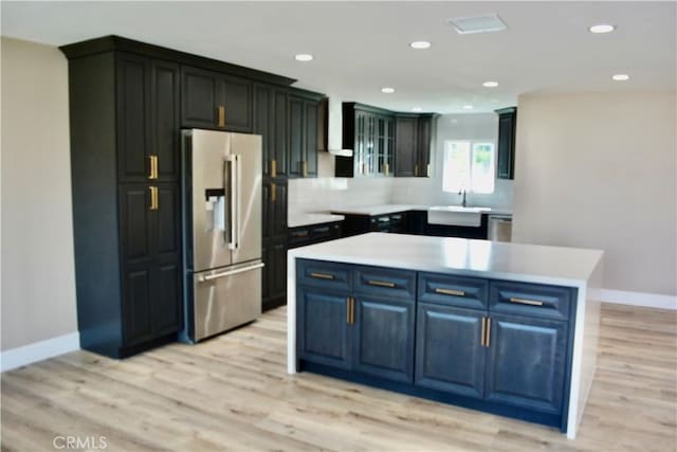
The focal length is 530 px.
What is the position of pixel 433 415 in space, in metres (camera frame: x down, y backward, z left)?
(1.13, -3.17, -0.56)

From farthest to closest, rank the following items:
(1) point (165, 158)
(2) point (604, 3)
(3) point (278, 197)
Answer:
(3) point (278, 197)
(1) point (165, 158)
(2) point (604, 3)

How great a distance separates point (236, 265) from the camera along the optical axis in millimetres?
4711

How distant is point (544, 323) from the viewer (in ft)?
9.61

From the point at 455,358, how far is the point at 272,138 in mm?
3040

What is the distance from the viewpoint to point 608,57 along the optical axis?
13.5 feet

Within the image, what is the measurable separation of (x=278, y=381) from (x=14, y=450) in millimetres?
1559

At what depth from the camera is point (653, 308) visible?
5.85m

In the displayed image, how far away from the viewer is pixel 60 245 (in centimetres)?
410

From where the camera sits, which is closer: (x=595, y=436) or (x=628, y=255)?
(x=595, y=436)

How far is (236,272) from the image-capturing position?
4707 millimetres

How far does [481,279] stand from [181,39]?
2.63 meters

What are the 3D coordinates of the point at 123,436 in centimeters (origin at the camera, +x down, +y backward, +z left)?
(114, -289, 117)

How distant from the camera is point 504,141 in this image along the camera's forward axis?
740 centimetres

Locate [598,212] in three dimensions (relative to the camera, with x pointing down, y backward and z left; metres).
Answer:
(-0.16, -6.09, -2.97)

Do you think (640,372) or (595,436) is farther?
(640,372)

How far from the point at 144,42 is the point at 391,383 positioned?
2.97 metres

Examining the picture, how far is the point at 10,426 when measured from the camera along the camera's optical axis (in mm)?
2992

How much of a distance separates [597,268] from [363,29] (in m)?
2.11

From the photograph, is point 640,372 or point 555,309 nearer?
point 555,309

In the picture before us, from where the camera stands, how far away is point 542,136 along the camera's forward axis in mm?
6254

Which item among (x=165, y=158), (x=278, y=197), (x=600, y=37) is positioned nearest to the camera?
(x=600, y=37)

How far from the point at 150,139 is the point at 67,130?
0.65m
